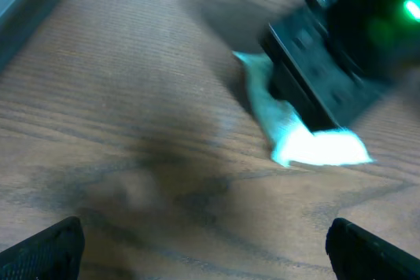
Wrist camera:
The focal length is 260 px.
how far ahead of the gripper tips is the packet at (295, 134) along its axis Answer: About 13.8 cm along the axis.
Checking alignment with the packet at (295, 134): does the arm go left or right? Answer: Right.
